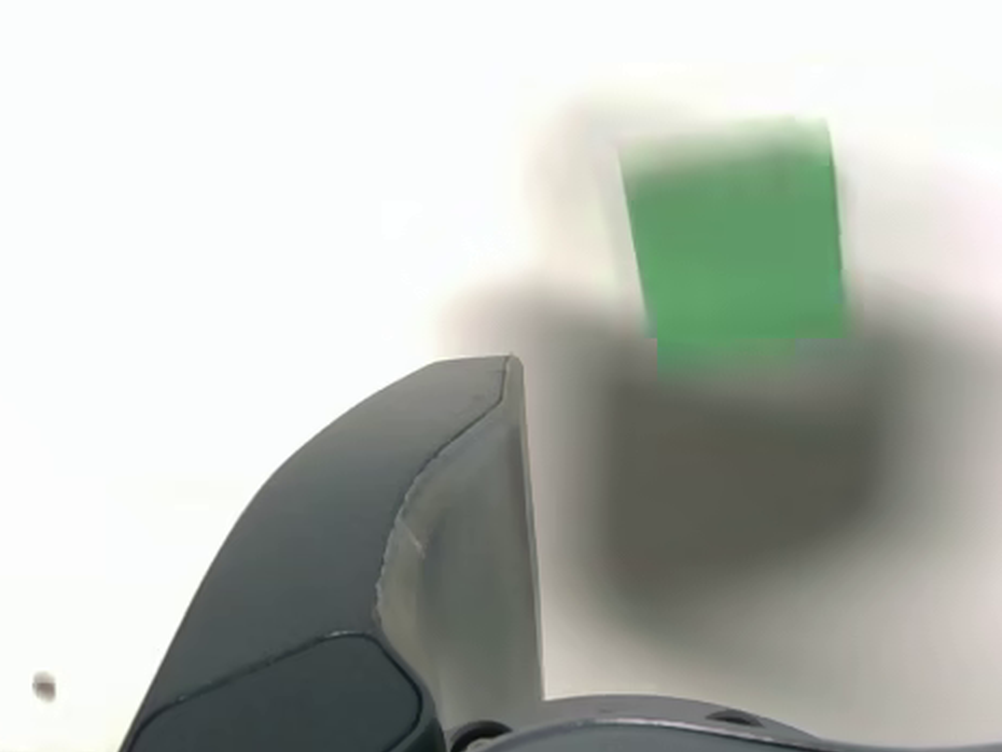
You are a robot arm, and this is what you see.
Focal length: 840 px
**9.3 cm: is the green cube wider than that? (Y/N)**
N

